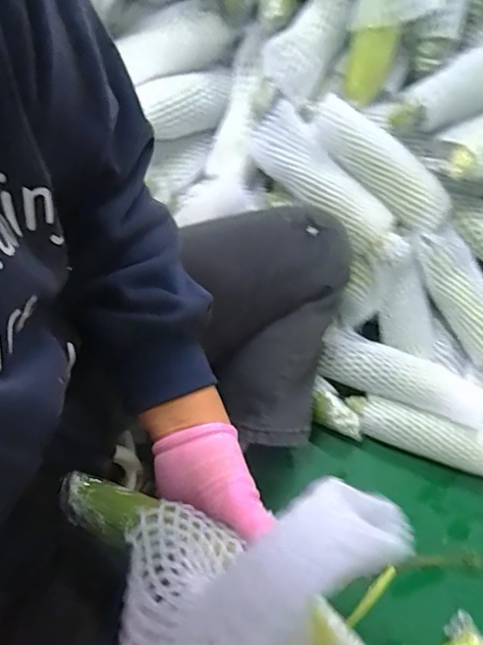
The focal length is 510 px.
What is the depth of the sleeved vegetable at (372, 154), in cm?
67.6
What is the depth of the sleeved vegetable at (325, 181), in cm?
69.2
